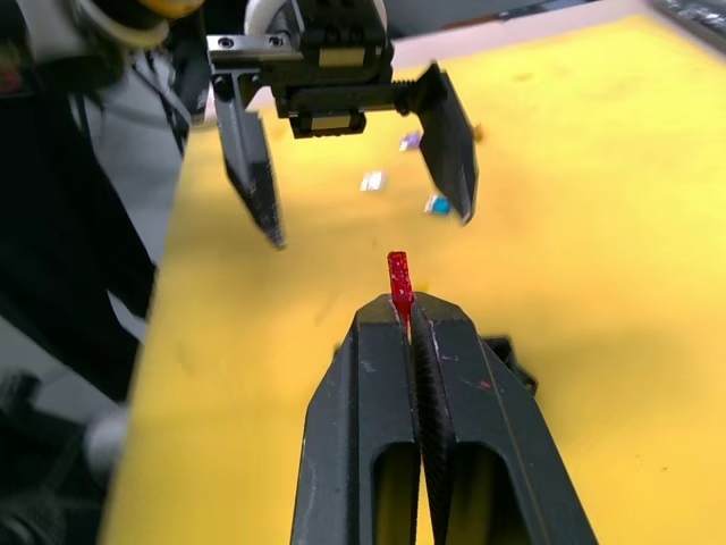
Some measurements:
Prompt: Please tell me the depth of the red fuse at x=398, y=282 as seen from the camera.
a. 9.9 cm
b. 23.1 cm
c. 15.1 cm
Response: a

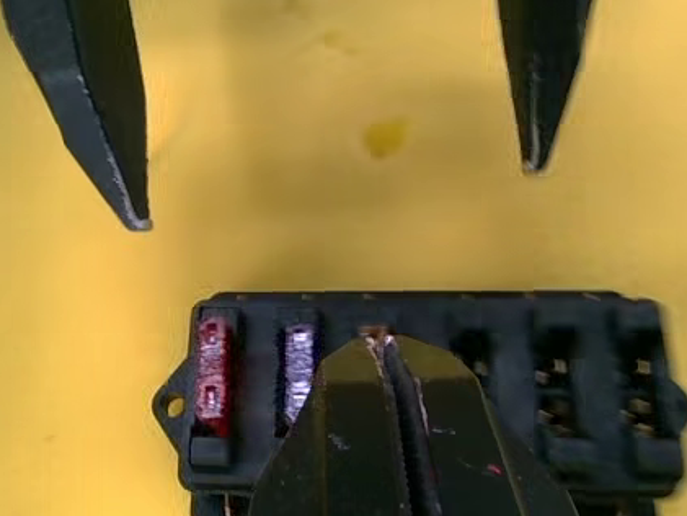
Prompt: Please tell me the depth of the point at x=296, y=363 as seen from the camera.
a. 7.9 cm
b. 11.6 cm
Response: b

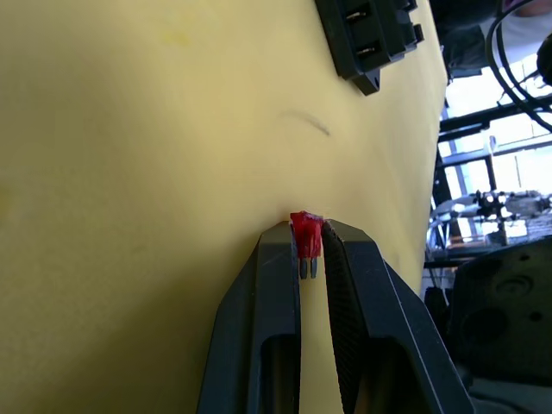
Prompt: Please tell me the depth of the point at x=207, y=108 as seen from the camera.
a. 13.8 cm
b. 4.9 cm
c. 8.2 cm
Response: c

